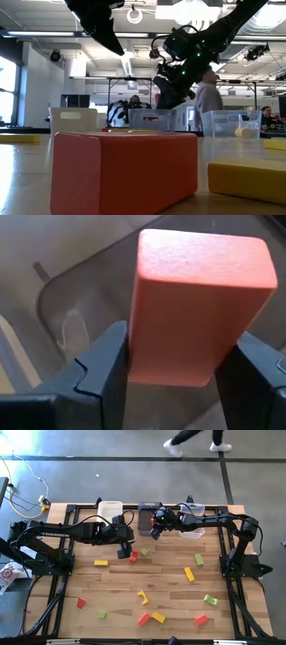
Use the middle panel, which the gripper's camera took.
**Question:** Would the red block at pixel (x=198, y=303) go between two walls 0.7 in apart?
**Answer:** no

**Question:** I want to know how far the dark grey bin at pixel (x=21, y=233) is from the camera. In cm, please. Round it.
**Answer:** 15

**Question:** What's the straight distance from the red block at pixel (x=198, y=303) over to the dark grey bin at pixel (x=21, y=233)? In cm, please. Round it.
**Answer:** 11

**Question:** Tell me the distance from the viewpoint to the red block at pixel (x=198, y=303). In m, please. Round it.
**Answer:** 0.07

